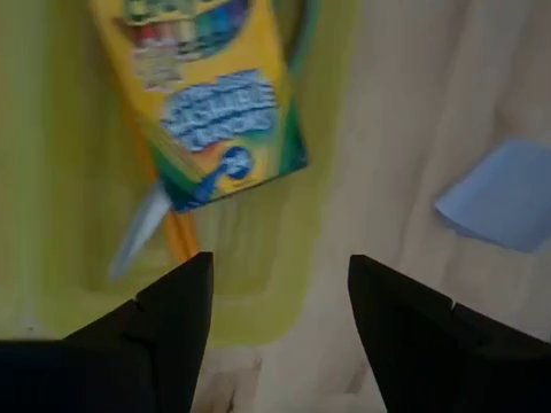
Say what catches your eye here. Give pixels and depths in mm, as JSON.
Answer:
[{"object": "orange pencil", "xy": [179, 227], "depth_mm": 207}]

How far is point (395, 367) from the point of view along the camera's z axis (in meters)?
0.08

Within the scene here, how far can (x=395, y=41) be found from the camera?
229 millimetres

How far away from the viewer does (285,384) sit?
10.58 inches

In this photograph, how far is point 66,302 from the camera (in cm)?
19.8

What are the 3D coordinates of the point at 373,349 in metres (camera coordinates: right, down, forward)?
(0.024, 0.035, 0.091)

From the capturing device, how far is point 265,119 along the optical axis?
0.18 meters

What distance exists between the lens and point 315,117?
0.22 meters

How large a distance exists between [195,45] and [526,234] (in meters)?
0.21

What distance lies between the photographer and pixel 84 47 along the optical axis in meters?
0.17

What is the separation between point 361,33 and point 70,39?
157mm

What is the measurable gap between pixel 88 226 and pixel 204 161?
0.258 ft

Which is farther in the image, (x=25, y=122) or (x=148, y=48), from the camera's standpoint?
(x=25, y=122)

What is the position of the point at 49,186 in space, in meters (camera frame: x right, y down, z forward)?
(-0.116, -0.010, 0.183)

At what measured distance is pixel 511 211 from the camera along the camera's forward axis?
9.34 inches

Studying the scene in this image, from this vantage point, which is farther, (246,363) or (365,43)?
(246,363)

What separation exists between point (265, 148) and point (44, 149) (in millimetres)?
110
